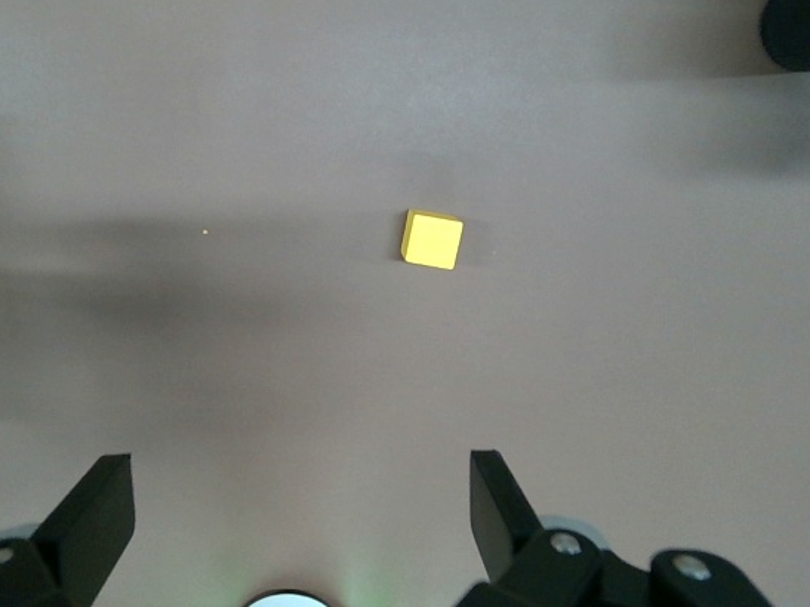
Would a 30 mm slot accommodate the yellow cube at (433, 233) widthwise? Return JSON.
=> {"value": false}
